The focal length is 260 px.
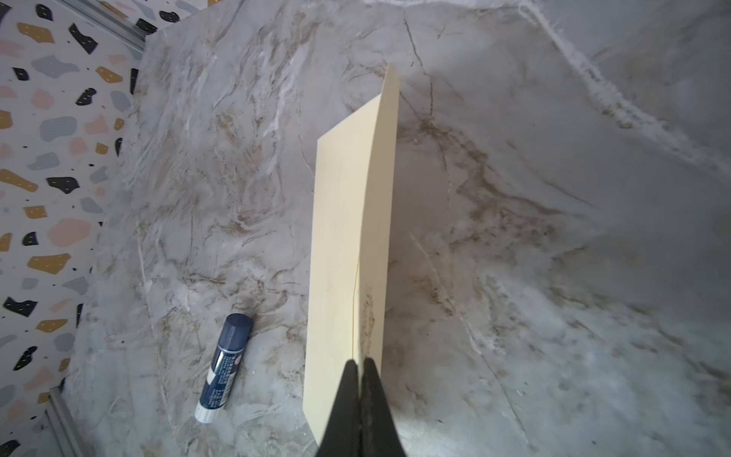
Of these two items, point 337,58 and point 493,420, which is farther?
point 337,58

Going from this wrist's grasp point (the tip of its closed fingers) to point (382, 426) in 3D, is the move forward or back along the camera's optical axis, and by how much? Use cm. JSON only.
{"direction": "back", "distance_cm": 3.0}

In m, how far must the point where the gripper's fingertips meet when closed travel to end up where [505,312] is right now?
0.111

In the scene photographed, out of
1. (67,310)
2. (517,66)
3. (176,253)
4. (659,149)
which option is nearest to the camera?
(659,149)

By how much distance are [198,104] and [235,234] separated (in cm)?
22.4

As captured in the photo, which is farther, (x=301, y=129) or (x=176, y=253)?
(x=176, y=253)

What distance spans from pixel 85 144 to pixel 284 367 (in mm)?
652

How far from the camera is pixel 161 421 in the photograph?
0.325 m

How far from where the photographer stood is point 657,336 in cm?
12.5

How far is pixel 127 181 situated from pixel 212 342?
391mm

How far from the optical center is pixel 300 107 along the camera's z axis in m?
0.275

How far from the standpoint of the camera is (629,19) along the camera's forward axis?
0.484 ft

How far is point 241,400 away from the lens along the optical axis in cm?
25.9

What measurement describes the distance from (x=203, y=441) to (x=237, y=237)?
8.27 inches

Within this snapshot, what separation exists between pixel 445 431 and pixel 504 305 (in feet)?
0.278

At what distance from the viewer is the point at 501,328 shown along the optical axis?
0.158 meters

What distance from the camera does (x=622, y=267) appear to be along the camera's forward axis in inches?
5.30

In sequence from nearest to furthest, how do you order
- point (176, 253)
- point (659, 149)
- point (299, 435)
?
1. point (659, 149)
2. point (299, 435)
3. point (176, 253)

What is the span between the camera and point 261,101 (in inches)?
12.30

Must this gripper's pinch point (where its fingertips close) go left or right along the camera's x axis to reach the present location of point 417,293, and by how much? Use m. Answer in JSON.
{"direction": "right", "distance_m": 0.043}

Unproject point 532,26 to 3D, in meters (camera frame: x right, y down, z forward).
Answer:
(0.117, -0.126, 0.173)

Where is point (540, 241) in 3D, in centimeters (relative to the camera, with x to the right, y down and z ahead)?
(10.9, 0.8, 15.4)

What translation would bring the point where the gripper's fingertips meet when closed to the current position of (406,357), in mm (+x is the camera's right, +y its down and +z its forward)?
(34, 37, 89)

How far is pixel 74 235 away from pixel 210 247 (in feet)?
1.544

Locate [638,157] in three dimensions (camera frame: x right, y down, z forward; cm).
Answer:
(15.0, -3.5, 13.8)

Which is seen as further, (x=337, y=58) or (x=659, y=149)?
(x=337, y=58)

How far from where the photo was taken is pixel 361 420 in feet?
0.222
